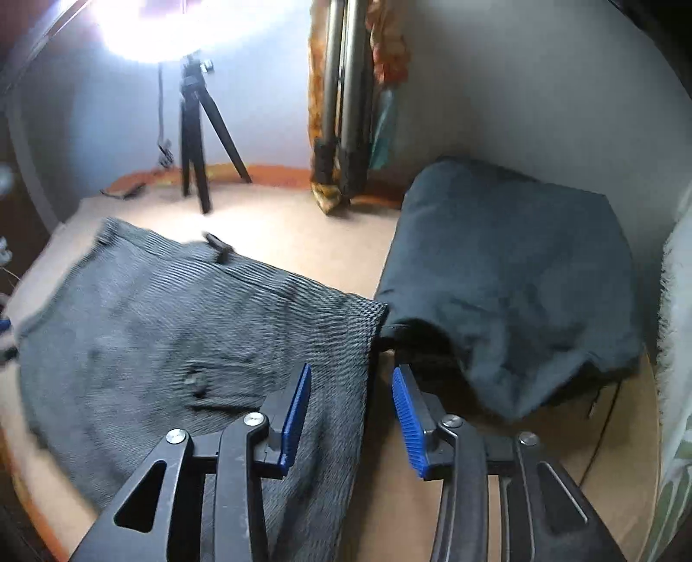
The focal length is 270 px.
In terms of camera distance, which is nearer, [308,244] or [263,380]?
[263,380]

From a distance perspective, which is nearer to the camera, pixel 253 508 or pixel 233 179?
pixel 253 508

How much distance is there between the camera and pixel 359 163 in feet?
0.88

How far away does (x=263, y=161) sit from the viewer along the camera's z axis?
374 millimetres

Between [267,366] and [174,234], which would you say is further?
[174,234]

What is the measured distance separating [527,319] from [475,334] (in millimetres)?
50

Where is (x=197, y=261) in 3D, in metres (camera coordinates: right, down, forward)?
(-0.129, -0.032, 0.197)

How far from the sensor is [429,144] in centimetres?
29.2

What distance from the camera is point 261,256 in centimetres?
25.4

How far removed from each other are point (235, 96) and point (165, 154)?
138 millimetres

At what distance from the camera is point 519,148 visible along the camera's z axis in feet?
0.82

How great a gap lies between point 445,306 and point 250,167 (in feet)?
1.26

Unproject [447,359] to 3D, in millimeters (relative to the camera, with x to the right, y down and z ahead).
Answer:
(57, 35, 144)

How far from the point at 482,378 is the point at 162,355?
0.21 metres

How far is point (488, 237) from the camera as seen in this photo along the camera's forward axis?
0.20 metres

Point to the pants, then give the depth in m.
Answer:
[172, 337], 0.171 m

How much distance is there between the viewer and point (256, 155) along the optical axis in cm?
36.9

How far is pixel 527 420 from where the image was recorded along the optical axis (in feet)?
0.55
